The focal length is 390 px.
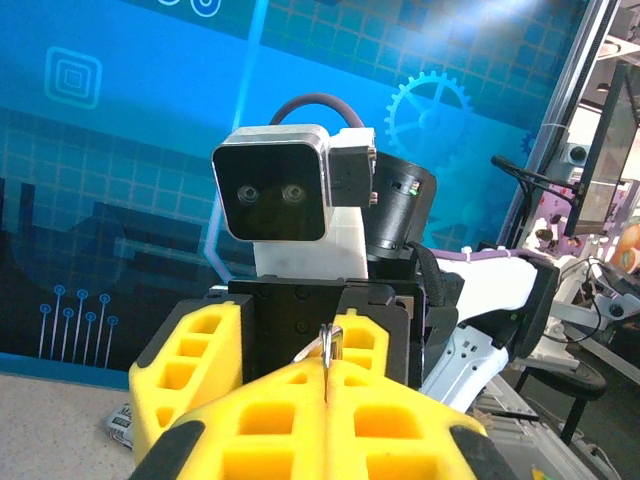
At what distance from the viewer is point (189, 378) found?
117 millimetres

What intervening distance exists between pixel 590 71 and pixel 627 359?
11.850 feet

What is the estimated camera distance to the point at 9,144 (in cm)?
58.5

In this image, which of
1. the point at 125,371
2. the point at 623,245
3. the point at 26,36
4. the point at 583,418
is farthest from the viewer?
the point at 623,245

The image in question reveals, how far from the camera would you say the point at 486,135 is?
67.2 centimetres

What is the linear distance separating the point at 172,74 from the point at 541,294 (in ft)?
1.915

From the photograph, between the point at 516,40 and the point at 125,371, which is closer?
the point at 516,40

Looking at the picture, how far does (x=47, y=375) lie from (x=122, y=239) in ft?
0.869

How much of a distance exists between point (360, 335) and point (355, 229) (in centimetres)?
5.3

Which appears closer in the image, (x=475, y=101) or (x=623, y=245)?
(x=475, y=101)

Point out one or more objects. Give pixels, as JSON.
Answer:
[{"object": "keyring", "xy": [331, 345]}]

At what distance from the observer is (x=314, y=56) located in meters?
0.602

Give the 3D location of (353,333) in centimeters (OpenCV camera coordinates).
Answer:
(1.1, 3.1, 12.8)

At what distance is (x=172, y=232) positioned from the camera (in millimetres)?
651

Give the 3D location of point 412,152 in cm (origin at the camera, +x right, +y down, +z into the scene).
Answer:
(15.8, -14.8, 66.4)

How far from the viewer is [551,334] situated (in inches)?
46.68

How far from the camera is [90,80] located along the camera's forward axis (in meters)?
0.574

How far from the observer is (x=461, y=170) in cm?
68.4
